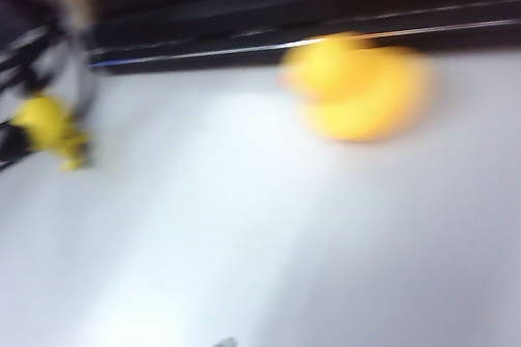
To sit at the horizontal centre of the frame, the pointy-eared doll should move right.
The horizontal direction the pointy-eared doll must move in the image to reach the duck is right.
